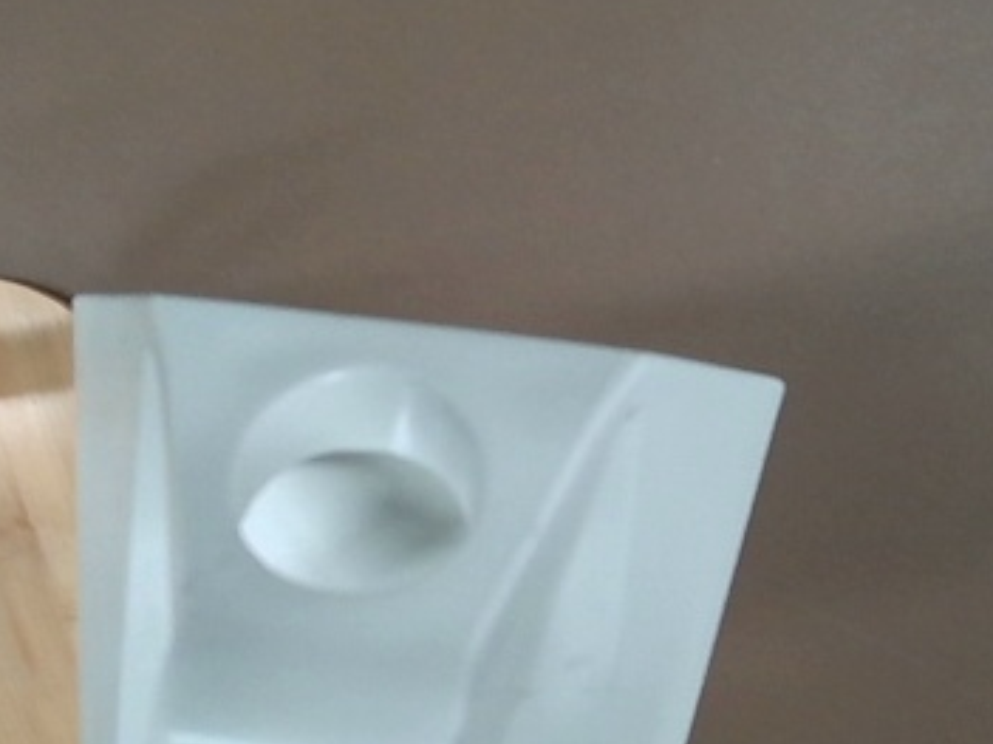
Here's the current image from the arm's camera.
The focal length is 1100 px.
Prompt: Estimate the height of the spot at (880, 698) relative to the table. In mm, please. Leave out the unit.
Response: 0

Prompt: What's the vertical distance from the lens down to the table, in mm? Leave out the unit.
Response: 409

